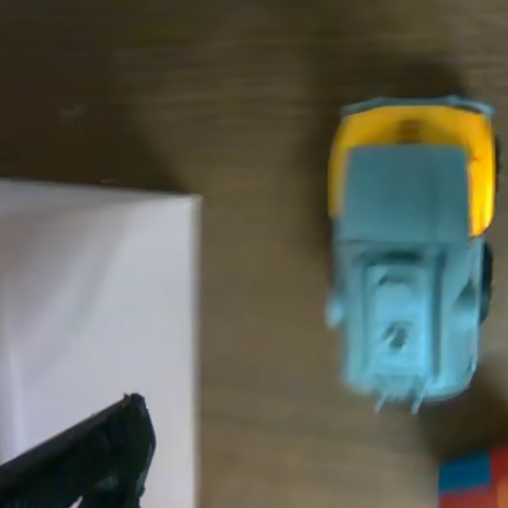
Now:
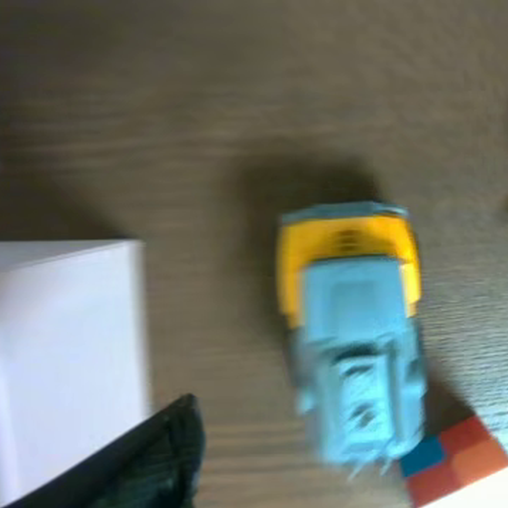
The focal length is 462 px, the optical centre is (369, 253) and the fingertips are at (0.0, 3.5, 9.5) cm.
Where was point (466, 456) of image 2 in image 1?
out of view
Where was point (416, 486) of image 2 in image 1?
[451, 506]
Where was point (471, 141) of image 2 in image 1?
out of view
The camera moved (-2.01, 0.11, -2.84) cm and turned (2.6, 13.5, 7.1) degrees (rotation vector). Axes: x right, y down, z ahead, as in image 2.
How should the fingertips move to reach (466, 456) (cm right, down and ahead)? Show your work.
Same point in image 1: out of view, so can't triangulate
Depth ~ 22.0 cm
Right of the camera = (x - centre x) * depth / focal length = (466 - 369) * 22.0 / 462 = 4.6 cm
Down from the camera = (y - centre y) * depth / focal length = (456 - 253) * 22.0 / 462 = 9.7 cm
Offset = (right, down, depth) - fingertips = (4.6, 9.7, 22.0) - (0.0, 3.5, 9.5) = (4.6, 6.2, 12.5) cm
Between the fingers? no
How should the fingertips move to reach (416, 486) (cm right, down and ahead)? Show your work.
Same point in image 1: (451, 506)
Lens distortion: small
Without the rotation = (451, 506) rotated by (-2.6, -13.5, -7.1) degrees = (374, 523)
Parallax in x = 374 - 416 = -42 px
Pixels from centre = 374 - 369 = 5 px
Depth = (focal length * move right - pixels from centre * move ahead) / parallax = (462 * (-2.01) - 5 * (-2.84)) / (-42) = (-928.62 - (-14.2)) / (-42) = -914.42 / (-42) = 21.8 cm
Right of the camera = (x - centre x) * depth / focal length = (416 - 369) * 21.8 / 462 = 2.2 cm
Down from the camera = (y - centre y) * depth / focal length = (486 - 253) * 21.8 / 462 = 11.0 cm
Offset = (right, down, depth) - fingertips = (2.2, 11.0, 21.8) - (0.0, 3.5, 9.5) = (2.2, 7.5, 12.3) cm
Between the fingers? no
